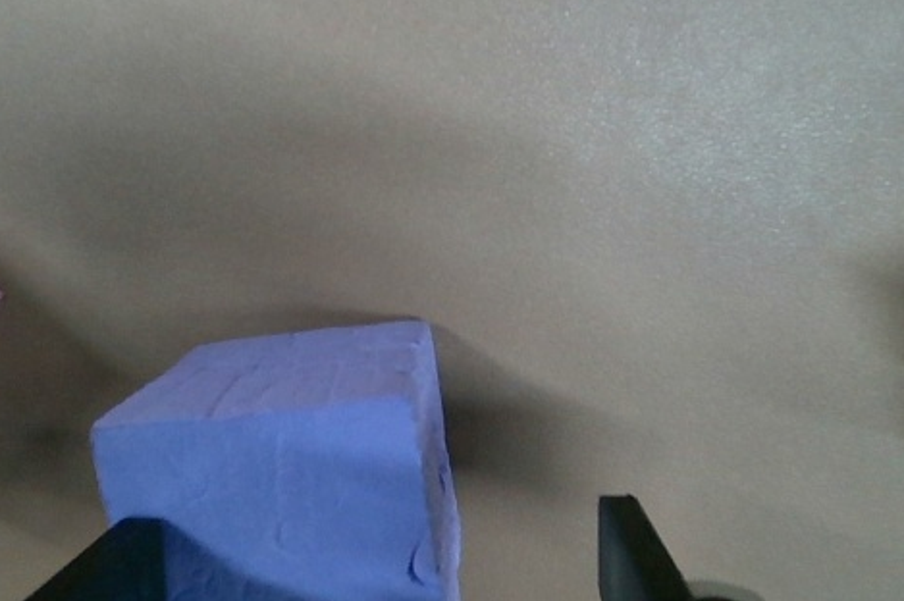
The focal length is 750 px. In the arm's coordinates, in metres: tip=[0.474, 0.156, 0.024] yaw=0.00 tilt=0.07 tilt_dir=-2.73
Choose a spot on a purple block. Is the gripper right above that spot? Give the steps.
Purple block: pixel (286, 455)
Going straight down, the gripper lands at: (381, 509)
Error right in the image ≈ -0.012 m
Error up in the image ≈ 0.026 m
Image right, in the arm's axes = (cos(yaw), sin(yaw)) = (cos(0.00), sin(0.00)) = (1.000, 0.000)
Image up, in the arm's axes = (-sin(yaw), cos(yaw)) = (0.000, 1.000)
Move = error right · image right + error up · image up = -0.012 · (1.000, 0.000) + 0.026 · (0.000, 1.000) = (-0.012, 0.026) m
New position = tip + move = (0.474, 0.156) + (-0.012, 0.026) = (0.462, 0.182) m
Length of the move = √((-0.012)² + 0.026²) = 0.029 m
Lined up (within 0.02 m)? 0.029 ≥ 0.02, so no
